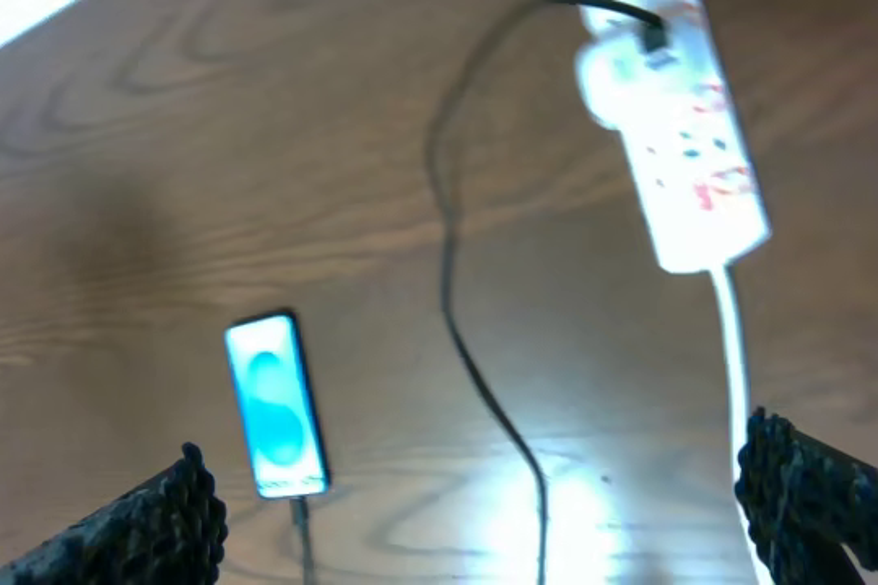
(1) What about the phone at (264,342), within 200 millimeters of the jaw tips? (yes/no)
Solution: no
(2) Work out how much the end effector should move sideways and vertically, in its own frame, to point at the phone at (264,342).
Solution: left: 175 millimeters / down: 163 millimeters
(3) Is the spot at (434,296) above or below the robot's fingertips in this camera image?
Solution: above
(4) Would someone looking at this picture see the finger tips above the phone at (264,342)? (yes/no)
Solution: no
